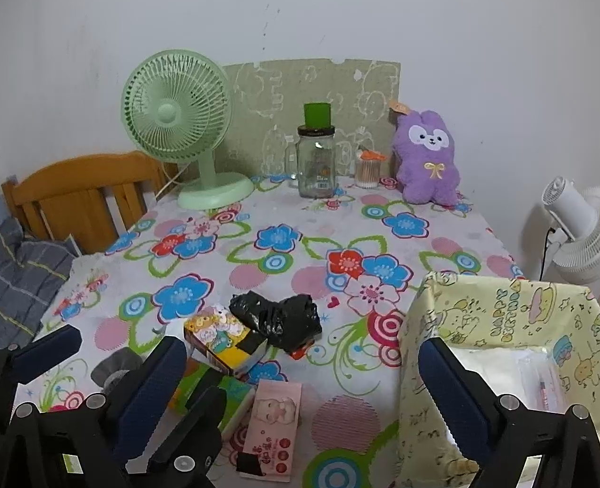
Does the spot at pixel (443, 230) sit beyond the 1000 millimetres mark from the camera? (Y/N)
N.
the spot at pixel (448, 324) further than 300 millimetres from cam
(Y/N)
N.
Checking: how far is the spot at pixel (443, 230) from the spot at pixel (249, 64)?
540 millimetres.
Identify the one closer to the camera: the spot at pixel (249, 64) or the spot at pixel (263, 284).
The spot at pixel (263, 284).
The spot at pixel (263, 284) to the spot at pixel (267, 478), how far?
236 millimetres.
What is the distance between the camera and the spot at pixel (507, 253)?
397 millimetres.
